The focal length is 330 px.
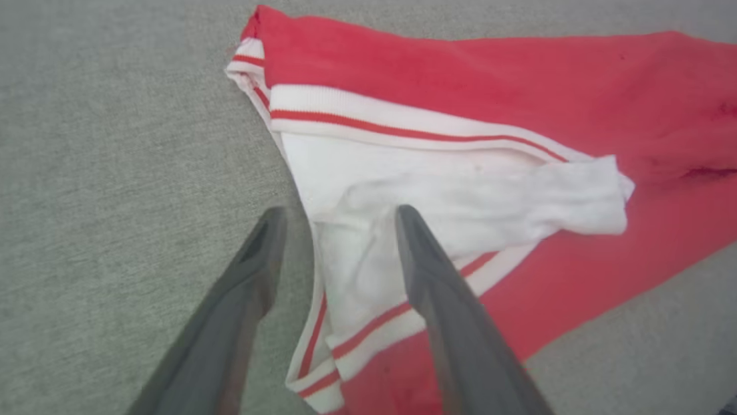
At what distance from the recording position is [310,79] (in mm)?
132

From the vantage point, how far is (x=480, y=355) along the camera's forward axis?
0.06 meters

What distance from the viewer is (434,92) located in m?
0.15

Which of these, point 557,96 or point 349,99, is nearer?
point 349,99

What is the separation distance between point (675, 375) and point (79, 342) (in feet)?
0.89

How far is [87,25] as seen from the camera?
0.507 ft

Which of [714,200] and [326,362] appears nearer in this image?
[326,362]

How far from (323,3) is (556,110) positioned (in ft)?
0.47

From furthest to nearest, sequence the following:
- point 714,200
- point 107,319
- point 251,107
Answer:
point 714,200 → point 251,107 → point 107,319

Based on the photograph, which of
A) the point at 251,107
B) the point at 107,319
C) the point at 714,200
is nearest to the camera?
the point at 107,319

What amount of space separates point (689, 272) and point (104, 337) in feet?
0.94

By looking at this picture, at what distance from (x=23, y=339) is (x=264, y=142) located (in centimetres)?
11.8

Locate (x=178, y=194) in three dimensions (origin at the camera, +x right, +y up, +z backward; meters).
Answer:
(-0.081, 0.006, -0.135)

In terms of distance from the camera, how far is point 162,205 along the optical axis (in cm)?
13.2

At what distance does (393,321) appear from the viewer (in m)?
0.13

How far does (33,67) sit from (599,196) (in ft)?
0.89

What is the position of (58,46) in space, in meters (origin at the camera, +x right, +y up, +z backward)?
(-0.157, 0.082, -0.147)

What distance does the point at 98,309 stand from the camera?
0.12 meters

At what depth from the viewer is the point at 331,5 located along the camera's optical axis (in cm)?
18.4

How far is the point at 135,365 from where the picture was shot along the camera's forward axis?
0.12 metres

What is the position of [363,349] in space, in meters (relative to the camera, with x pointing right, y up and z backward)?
(-0.002, -0.052, -0.121)

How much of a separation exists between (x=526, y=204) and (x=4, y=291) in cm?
20.8

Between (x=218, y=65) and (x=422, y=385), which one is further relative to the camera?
(x=218, y=65)
